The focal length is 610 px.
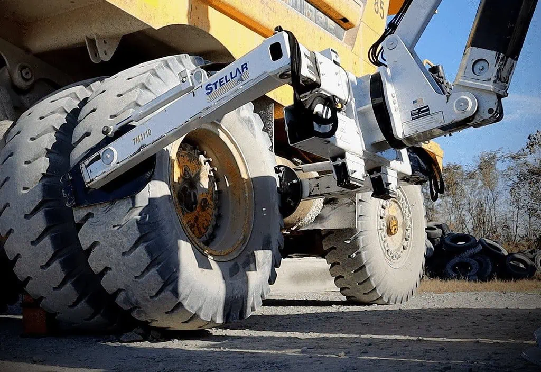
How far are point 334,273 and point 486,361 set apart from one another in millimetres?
3289

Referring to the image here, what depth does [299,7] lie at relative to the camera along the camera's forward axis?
16.3 feet

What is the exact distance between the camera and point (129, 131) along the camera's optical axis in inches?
124

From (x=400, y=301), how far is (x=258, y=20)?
330 centimetres

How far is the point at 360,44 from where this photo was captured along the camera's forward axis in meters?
6.07

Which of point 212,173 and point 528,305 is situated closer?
point 212,173

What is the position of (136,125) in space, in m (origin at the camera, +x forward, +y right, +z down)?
(3.23, -0.71, -0.32)

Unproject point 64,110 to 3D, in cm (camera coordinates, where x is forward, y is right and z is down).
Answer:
(347, -117, -42)

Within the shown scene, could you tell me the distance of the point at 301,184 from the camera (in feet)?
14.4

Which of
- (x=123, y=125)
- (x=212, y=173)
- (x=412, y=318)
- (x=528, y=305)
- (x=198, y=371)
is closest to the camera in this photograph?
(x=198, y=371)

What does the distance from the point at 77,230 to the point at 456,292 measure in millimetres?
5068

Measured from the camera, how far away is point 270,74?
2916 mm

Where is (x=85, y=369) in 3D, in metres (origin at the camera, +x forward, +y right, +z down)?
(2.71, -0.81, 0.81)

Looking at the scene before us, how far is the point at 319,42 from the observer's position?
522 centimetres

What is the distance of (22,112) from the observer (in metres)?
3.91

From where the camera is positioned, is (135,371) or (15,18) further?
(15,18)

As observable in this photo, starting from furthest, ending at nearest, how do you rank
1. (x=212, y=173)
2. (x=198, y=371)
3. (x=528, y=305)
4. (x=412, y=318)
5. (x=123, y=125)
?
(x=528, y=305)
(x=412, y=318)
(x=212, y=173)
(x=123, y=125)
(x=198, y=371)

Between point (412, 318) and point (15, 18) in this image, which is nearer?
point (15, 18)

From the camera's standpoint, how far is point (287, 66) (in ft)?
9.50

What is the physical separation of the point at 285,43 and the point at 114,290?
4.91 feet

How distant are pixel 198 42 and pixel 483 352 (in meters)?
2.56

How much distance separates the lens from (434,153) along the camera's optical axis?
7.30 metres

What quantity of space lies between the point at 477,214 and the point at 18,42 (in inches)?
478
